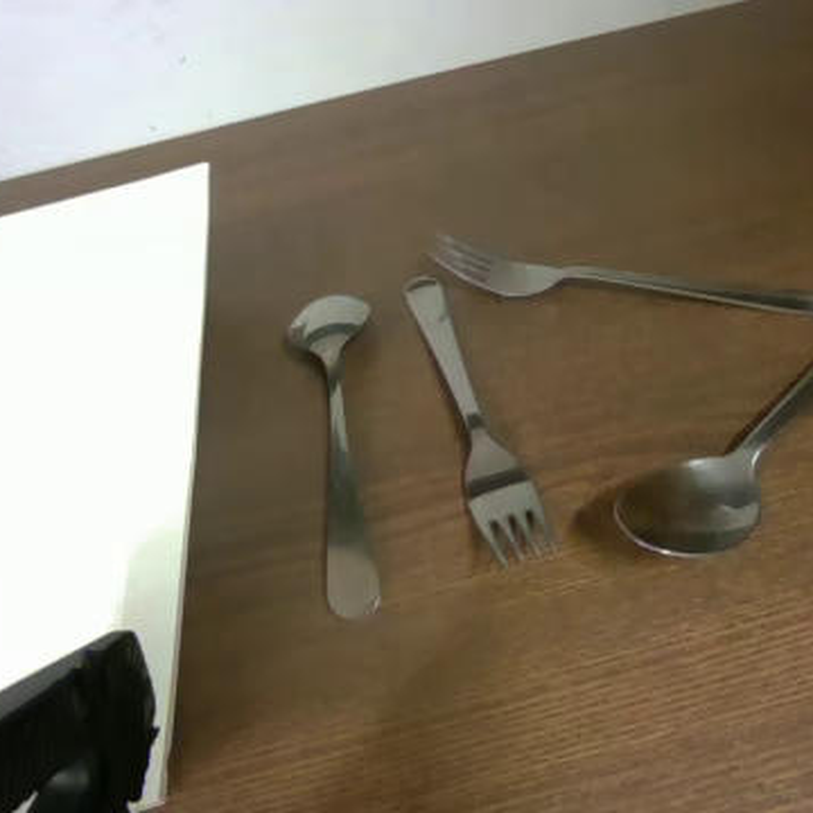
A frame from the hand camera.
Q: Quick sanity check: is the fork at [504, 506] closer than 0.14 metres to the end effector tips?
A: no
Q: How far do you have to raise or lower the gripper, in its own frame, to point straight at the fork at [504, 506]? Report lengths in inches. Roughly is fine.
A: down: 3 inches
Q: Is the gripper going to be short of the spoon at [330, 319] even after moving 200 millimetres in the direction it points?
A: yes
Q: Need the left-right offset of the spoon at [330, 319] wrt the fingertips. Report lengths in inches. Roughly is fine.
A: left: 3 inches
